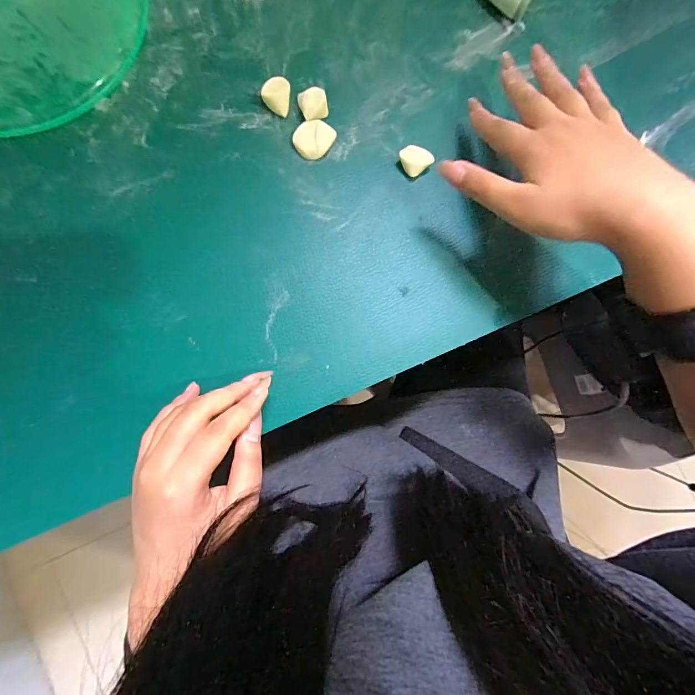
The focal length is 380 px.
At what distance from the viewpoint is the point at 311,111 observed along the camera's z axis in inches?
12.45

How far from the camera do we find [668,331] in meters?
0.242

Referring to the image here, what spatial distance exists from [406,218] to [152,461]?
264mm

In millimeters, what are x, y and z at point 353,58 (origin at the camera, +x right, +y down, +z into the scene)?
(5, -251, 334)

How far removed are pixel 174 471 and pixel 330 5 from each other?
39.9 cm

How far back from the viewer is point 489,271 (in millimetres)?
333

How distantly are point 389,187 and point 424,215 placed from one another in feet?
0.126

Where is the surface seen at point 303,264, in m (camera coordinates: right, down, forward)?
(-0.036, -0.069, 0.319)

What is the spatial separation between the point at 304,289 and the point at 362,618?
228 mm

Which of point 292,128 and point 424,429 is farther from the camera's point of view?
point 424,429

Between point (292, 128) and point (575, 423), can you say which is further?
point (575, 423)

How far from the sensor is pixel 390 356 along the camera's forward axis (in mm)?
316

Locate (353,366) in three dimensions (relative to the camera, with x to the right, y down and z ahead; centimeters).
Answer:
(0.5, 1.6, 31.2)

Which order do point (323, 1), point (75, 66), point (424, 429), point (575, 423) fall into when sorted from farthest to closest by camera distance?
1. point (575, 423)
2. point (424, 429)
3. point (323, 1)
4. point (75, 66)

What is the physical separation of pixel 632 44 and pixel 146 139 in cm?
43.9

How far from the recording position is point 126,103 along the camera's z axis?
0.314 metres

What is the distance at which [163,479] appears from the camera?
22.8cm

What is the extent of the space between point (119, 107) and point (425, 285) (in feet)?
0.955

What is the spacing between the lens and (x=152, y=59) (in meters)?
0.319

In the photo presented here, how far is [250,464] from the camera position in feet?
0.847

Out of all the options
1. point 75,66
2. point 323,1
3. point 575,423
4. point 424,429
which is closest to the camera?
point 75,66

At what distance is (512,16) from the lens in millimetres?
336
